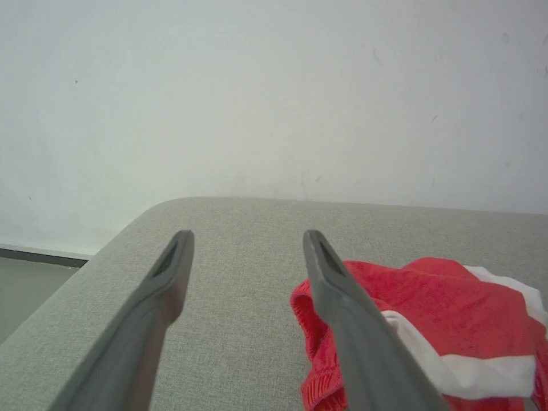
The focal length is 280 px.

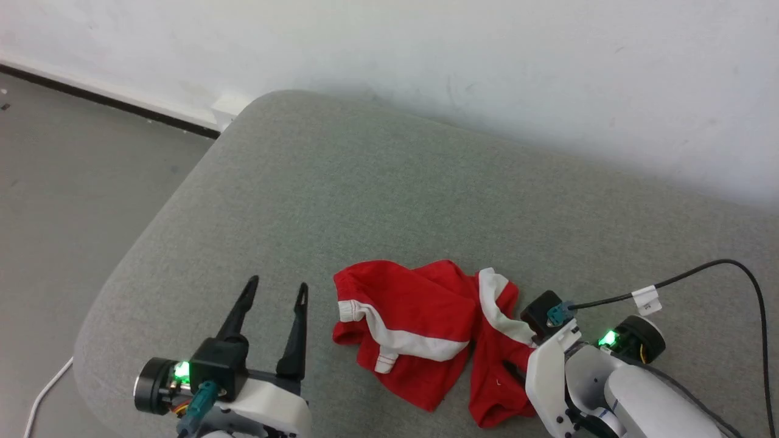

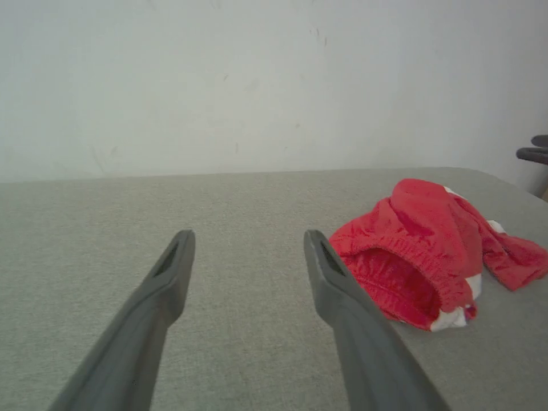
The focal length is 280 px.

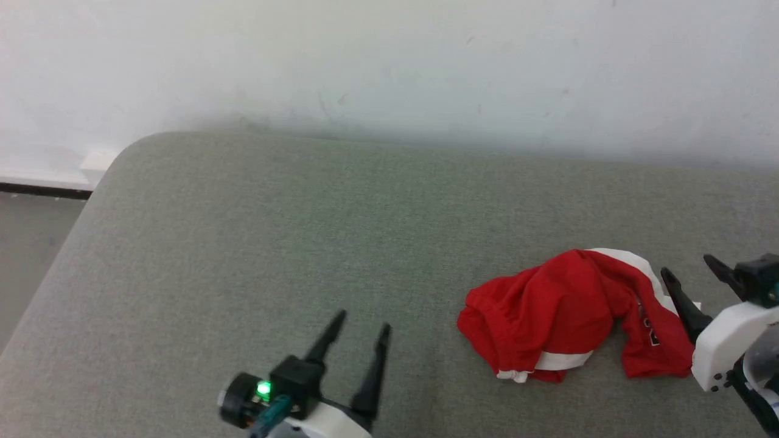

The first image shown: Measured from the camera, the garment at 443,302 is 19.3 cm away.
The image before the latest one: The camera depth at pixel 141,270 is 23.8 cm.
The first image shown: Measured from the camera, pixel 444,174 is 58.5 cm away.
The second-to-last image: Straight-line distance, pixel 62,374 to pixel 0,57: 48.0 cm.
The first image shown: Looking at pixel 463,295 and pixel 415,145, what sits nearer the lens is pixel 463,295.
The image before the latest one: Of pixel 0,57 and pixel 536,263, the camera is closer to pixel 536,263.
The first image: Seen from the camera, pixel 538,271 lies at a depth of 31.1 cm.
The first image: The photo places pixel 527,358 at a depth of 17.0 cm.
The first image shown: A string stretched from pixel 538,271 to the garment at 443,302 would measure 21.2 cm.
